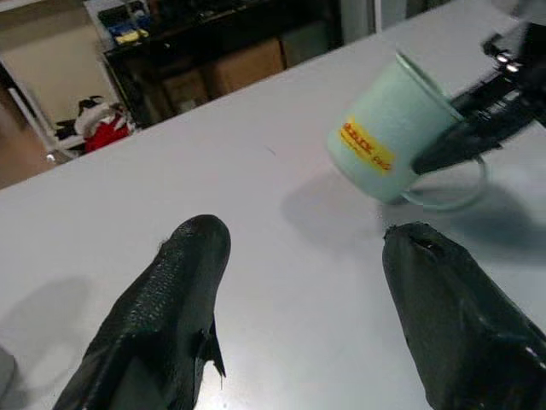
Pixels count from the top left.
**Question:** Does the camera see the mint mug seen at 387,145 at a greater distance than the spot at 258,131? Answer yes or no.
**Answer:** No.

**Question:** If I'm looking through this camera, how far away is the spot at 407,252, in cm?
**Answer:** 8.7 cm.

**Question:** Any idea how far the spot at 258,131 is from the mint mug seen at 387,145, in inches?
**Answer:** 11.2 in.

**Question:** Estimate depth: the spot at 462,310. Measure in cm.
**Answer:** 6.4 cm.

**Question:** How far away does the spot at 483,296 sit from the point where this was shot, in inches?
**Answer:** 2.6 in.

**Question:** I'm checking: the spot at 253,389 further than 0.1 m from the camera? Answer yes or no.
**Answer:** Yes.

